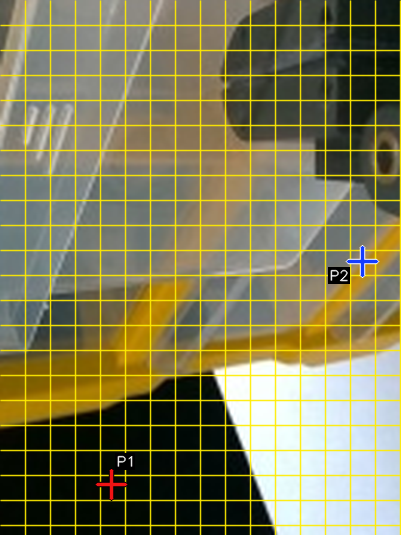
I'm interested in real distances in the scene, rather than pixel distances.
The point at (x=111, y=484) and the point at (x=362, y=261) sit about 1.09 m from each other.
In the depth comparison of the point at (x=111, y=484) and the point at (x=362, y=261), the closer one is the point at (x=362, y=261).
